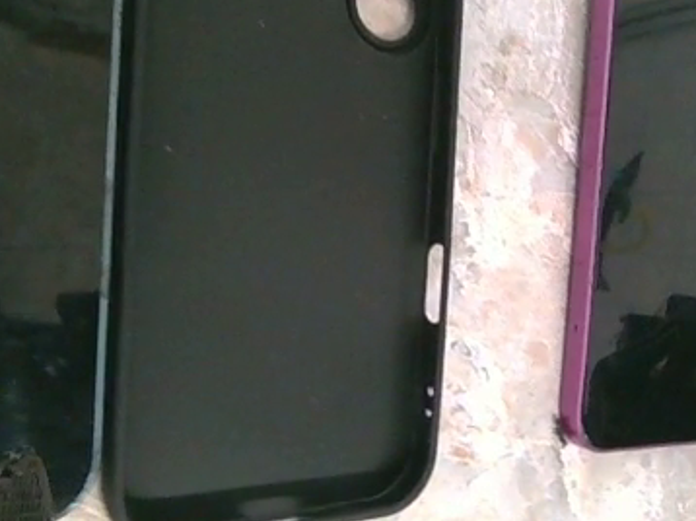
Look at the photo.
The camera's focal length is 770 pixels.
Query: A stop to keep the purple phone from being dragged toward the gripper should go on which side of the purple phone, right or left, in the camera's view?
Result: Left
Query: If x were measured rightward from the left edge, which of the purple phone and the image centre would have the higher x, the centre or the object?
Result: The object
